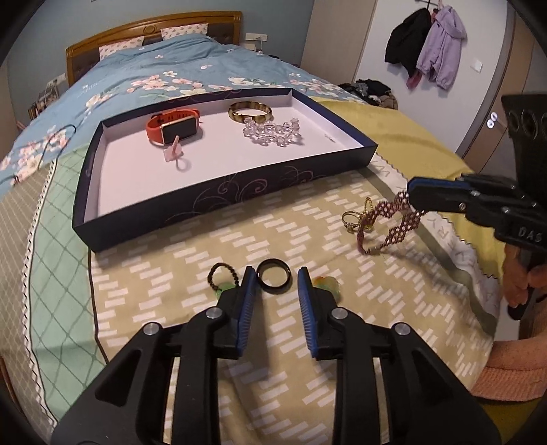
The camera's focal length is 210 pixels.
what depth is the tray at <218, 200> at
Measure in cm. about 15 centimetres
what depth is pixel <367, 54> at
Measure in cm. about 137 centimetres
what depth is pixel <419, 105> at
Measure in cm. about 119 centimetres
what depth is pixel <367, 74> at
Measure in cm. about 149 centimetres
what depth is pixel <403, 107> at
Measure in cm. about 133 centimetres
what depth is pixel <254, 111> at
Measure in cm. about 28 centimetres
